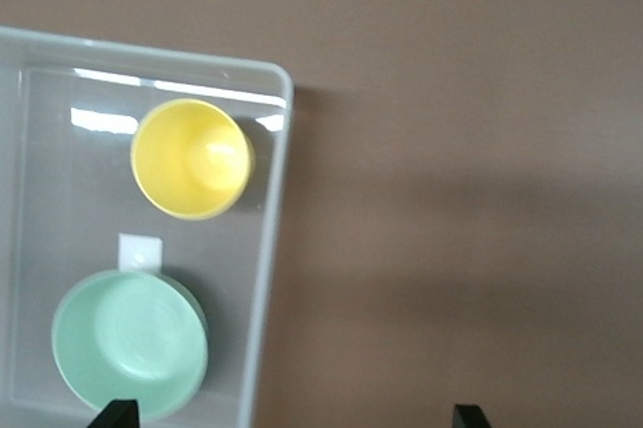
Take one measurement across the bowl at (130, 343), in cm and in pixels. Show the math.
True span ≈ 11.7 cm
Opposite edges: (54, 345), (205, 345)
Span in pixels = 205 − 54 = 151 px
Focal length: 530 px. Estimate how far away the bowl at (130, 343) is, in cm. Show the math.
Distance = focal length × true span ÷ span in pixels = 530 × 11.7 ÷ 151 = 41.1 cm
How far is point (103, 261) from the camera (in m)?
0.446
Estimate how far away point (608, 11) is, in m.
0.402
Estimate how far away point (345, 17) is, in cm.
40.9
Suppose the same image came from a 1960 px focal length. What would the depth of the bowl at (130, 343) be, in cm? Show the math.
Distance = focal length × true span ÷ span in pixels = 1960 × 11.7 ÷ 151 = 151.9 cm
